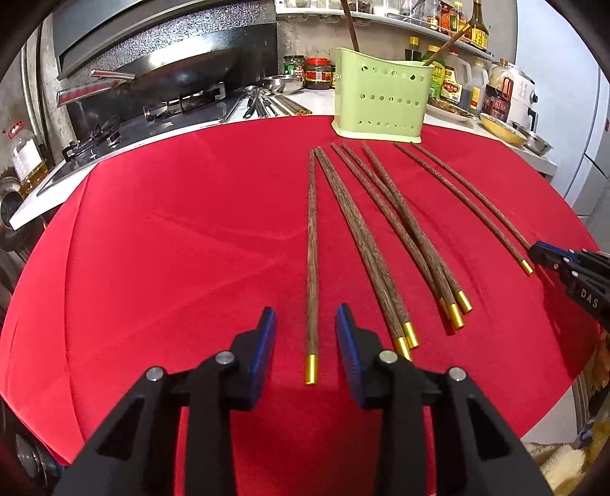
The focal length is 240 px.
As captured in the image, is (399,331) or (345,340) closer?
(345,340)

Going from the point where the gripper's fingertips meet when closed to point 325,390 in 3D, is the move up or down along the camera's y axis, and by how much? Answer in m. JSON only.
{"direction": "down", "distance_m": 0.033}

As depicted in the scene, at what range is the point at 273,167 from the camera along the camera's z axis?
24.5 centimetres

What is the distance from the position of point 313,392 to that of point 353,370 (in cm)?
4.1

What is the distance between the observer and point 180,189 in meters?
0.226

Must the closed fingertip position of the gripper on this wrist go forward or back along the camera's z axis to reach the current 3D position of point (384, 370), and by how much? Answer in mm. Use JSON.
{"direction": "back", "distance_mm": 60}

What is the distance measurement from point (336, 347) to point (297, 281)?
0.050 meters

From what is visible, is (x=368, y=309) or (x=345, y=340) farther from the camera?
(x=368, y=309)

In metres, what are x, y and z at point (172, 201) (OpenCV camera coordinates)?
(-0.138, -0.058, 0.213)

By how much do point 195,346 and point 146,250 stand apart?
0.104 metres

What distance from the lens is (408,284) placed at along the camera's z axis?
0.146 meters

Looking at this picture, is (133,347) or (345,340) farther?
(133,347)

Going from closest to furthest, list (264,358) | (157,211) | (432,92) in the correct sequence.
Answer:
1. (264,358)
2. (157,211)
3. (432,92)

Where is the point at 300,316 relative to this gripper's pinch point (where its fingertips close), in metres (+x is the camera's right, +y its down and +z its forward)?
(-0.002, 0.000, 0.003)

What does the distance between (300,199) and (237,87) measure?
2.356 feet

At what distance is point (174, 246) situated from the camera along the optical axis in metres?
0.171

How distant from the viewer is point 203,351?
118 millimetres

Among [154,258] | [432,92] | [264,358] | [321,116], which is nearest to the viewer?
[264,358]

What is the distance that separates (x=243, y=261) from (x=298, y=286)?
0.044 m

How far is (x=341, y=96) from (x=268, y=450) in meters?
0.376

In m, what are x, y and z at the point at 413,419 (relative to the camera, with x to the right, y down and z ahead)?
(0.030, 0.044, 0.047)

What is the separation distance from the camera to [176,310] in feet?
0.442

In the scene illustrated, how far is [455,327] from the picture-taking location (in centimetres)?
11.5

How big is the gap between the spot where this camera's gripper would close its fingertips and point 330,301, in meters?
0.020

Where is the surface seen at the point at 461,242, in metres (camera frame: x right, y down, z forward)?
(0.136, -0.012, 0.170)

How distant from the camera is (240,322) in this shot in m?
0.131

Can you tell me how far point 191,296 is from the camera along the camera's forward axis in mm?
142
